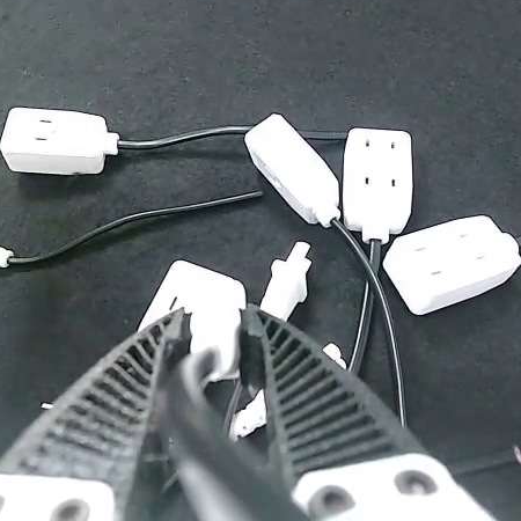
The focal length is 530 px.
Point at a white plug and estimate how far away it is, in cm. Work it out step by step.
Pixel: (441, 265)
Edge pixels: (393, 282), (514, 239)
Size in the image = √((514 − 393)² + (282 − 239)²) = 128 px
Actual size ≈ 5.1 cm
Depth = focal length × actual size ÷ size in the image = 530 × 5.1 ÷ 128 = 21.1 cm
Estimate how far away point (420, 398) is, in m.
0.203
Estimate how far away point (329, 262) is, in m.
0.234
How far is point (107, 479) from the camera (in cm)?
8.0
